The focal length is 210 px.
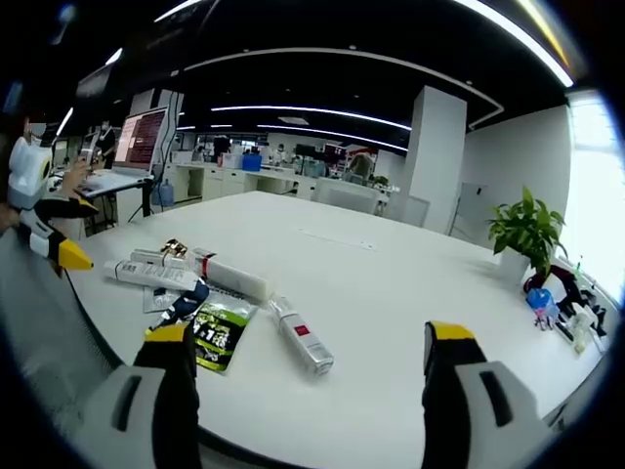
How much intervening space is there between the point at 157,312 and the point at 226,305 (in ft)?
0.349

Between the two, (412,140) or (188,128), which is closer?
(412,140)

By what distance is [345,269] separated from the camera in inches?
17.86

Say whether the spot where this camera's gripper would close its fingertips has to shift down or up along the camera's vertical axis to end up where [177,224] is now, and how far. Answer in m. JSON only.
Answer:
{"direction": "up", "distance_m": 0.085}

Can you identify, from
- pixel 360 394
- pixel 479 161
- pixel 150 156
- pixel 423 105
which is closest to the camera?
pixel 360 394

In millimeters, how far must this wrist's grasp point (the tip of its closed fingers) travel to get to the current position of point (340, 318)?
184

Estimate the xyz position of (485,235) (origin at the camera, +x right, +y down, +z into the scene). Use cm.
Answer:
(227.0, 2.3, 194.5)

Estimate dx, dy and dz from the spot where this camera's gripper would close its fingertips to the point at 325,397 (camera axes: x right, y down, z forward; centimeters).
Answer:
(0.4, 11.2, 3.4)

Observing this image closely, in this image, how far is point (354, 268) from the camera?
46.7 cm

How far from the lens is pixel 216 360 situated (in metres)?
0.178

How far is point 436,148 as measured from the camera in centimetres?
211.1

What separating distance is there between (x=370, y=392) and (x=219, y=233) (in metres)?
0.504

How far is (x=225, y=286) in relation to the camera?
308 millimetres

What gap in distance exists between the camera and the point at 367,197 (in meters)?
1.343

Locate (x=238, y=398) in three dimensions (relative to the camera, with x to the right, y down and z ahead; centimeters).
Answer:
(-6.9, 15.8, 14.3)

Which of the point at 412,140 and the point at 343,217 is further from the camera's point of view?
the point at 412,140

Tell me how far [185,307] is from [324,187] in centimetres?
126.8

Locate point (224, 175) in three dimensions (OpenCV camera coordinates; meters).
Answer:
(-1.233, -0.840, 2.674)

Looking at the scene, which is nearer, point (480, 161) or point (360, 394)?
point (360, 394)

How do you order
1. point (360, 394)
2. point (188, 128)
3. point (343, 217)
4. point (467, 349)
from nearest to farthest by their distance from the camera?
point (467, 349) → point (360, 394) → point (343, 217) → point (188, 128)

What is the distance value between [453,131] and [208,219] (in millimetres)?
2872

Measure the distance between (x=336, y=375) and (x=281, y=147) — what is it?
570.7 cm

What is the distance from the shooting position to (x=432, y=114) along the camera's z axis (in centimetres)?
196.8

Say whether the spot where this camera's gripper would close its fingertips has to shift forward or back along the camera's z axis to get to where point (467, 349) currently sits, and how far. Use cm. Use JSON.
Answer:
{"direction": "back", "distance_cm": 6.6}

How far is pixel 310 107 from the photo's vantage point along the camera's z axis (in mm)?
4296

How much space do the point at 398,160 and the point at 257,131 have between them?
13.394 feet

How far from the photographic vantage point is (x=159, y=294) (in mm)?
243
